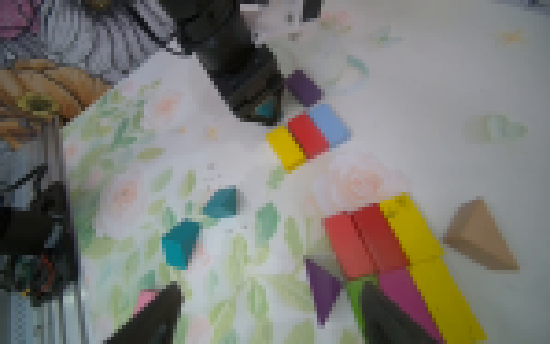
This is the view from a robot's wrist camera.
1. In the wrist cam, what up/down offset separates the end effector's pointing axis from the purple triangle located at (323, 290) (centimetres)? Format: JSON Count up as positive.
{"up_cm": -7.6}
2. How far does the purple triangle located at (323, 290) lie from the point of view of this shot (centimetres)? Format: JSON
{"answer_cm": 17.7}
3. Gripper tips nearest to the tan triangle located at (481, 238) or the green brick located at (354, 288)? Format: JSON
{"answer": "green brick"}
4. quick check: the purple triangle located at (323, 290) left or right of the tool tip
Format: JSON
{"answer": "right"}
